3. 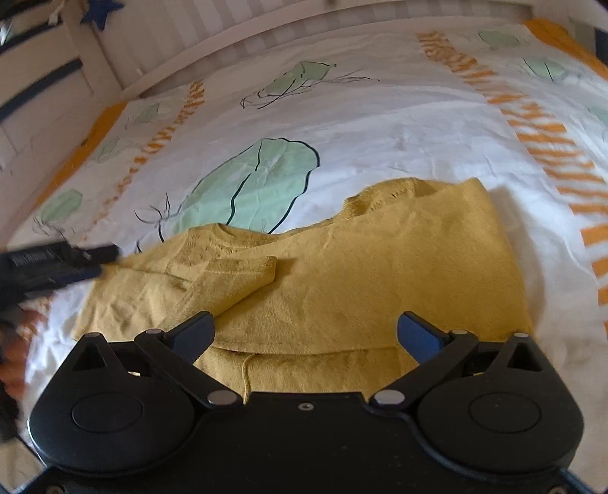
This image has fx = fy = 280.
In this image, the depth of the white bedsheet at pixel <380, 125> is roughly thirty-four centimetres.
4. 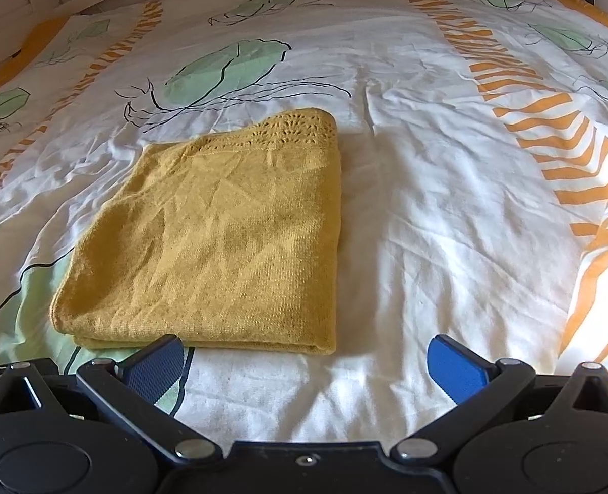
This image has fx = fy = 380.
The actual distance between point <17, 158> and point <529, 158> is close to seventy-three centimetres.
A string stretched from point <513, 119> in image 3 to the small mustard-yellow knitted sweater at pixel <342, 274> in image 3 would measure thirty-one centimetres.
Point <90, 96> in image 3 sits eighty centimetres from the camera.
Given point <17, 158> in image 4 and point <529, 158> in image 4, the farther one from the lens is point <17, 158> in image 4.
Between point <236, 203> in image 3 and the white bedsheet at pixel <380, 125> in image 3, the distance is twenty-one centimetres.
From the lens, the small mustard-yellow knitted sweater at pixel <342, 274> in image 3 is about twenty-one centimetres away.
